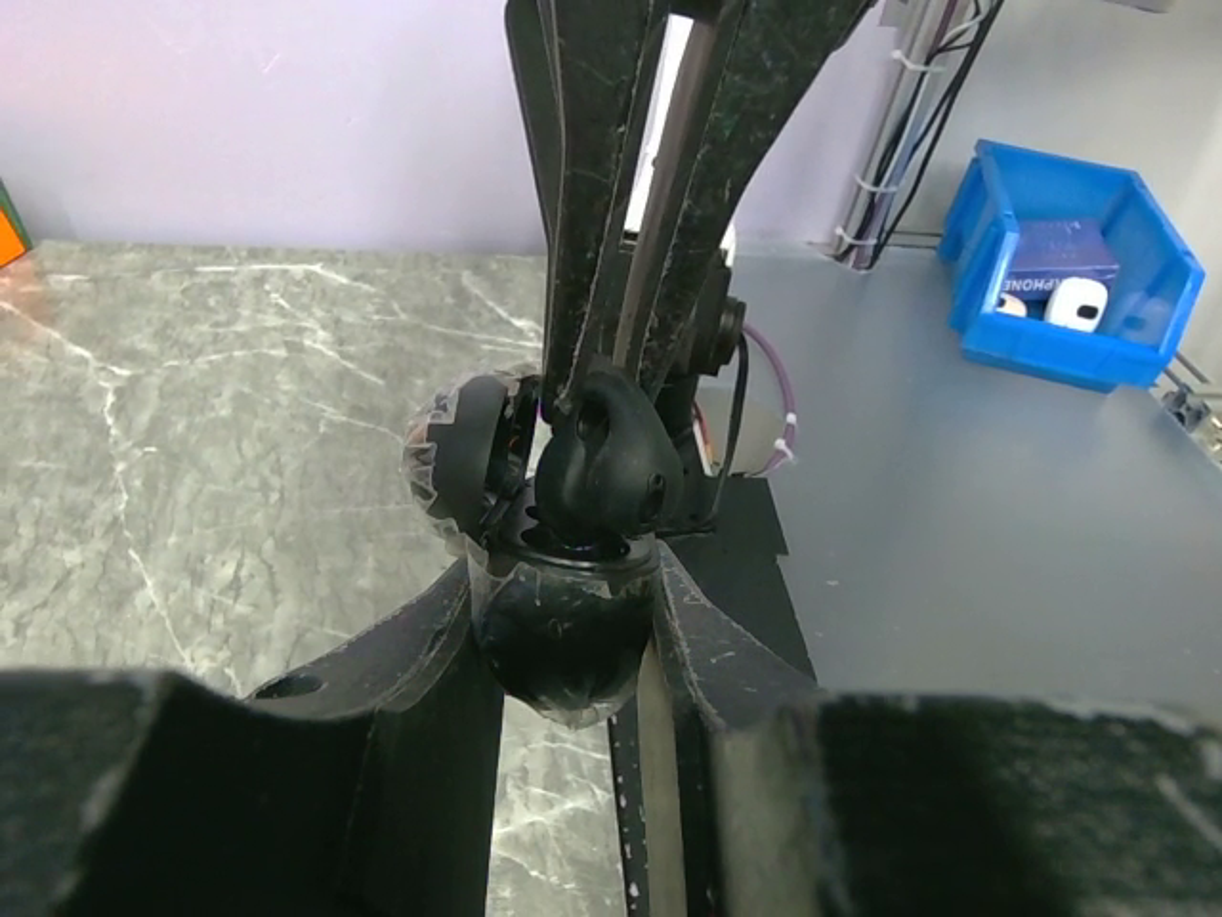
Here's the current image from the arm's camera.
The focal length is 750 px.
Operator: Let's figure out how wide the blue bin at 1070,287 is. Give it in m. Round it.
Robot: Roughly 0.23 m
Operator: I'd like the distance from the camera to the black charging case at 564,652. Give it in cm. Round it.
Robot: Roughly 9 cm
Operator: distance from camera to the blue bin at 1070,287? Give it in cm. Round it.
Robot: Roughly 66 cm
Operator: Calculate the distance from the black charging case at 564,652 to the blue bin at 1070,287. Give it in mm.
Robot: Roughly 732 mm
